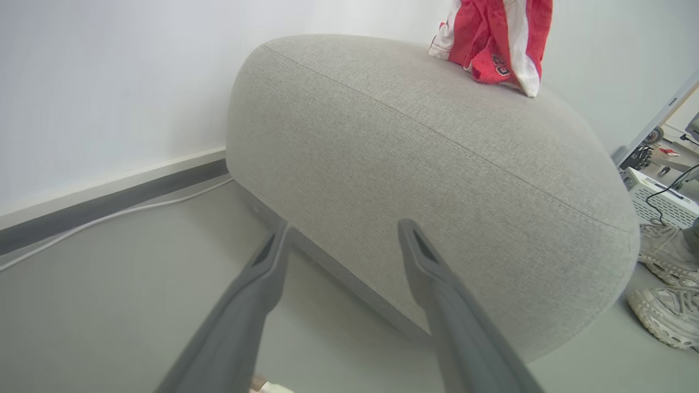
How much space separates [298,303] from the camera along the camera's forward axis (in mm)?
457

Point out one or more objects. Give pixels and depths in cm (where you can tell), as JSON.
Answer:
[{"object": "white perforated box", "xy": [661, 202]}, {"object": "white cable", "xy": [128, 210]}, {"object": "seat", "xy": [426, 164], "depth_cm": 27.2}]

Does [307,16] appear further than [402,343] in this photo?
Yes

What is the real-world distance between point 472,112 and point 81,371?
0.55 m

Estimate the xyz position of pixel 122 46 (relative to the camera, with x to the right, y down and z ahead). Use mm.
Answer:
(-328, -229, 360)

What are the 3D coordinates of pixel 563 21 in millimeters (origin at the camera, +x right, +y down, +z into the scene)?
(828, -724, 993)

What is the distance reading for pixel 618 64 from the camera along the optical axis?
1.03 m

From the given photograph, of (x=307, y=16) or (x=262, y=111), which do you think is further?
(x=307, y=16)

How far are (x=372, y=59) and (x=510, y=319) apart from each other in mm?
351

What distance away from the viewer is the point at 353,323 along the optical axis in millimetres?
462

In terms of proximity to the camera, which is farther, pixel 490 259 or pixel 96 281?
pixel 96 281

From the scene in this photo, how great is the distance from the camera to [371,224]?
31.8 cm

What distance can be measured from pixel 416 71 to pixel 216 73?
383 mm

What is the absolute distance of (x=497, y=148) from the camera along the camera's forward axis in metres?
0.26

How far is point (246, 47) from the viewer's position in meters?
0.51

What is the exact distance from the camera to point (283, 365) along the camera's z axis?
0.38 meters

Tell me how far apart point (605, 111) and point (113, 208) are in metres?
1.79

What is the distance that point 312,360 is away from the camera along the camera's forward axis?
395 millimetres
